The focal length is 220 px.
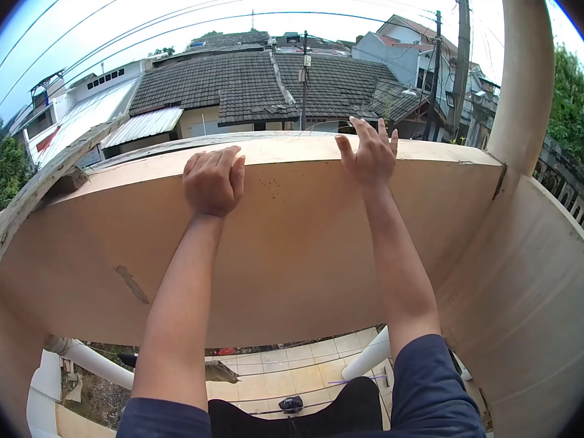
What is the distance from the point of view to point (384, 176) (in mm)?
384

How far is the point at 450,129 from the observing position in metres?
2.982

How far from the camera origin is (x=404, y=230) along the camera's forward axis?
1.174ft

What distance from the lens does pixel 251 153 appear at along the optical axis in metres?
0.408

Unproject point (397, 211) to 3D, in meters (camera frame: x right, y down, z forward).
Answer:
(0.188, -0.014, 0.370)

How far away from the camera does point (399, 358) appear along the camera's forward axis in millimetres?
258

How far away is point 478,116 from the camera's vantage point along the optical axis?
1.937 metres

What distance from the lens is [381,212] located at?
0.368 metres

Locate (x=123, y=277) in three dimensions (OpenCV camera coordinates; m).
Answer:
(-0.480, 0.168, 0.487)

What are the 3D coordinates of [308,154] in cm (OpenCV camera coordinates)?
(3.1, -12.1, 40.8)

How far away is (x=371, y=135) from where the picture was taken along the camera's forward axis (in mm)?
390

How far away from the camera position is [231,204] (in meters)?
0.364
